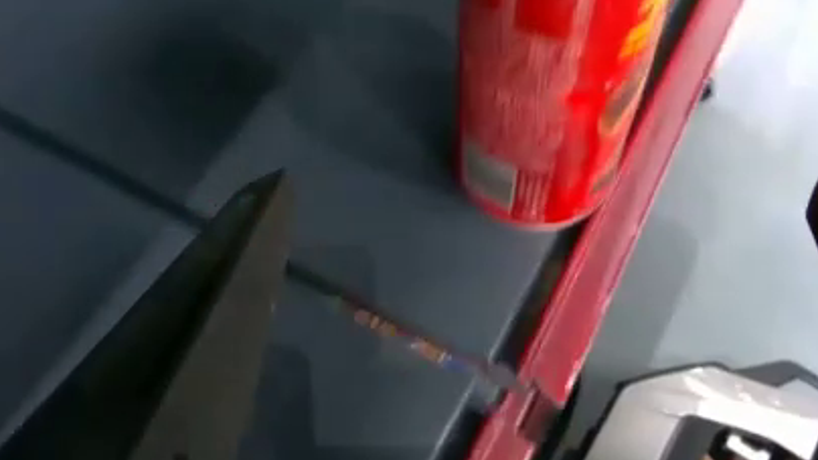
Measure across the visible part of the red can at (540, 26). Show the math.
Real size: about 5.5 cm
Opposite edges: (461, 14), (655, 45)
Size in pixels = sqrt((655 - 461)^2 + (45 - 14)^2) = 196 px
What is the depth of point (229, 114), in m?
0.278
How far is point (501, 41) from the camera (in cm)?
18.0
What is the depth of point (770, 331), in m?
1.263
